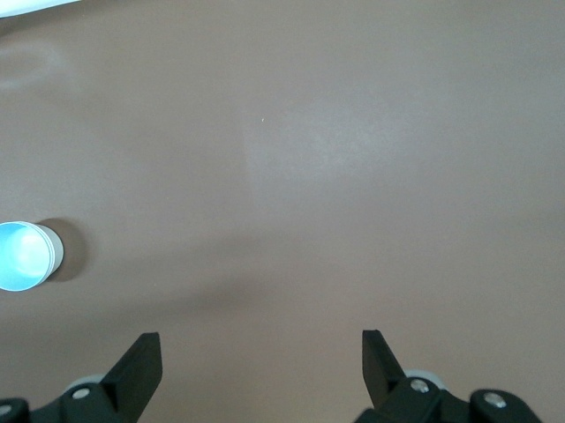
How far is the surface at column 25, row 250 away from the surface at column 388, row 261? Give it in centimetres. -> 67.2cm
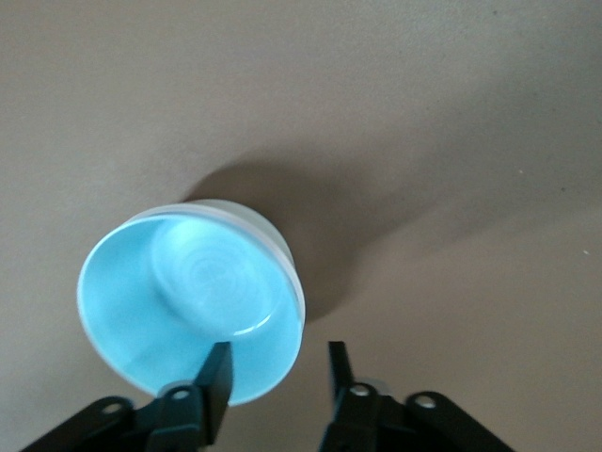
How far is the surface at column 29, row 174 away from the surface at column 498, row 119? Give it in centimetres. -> 29.0cm
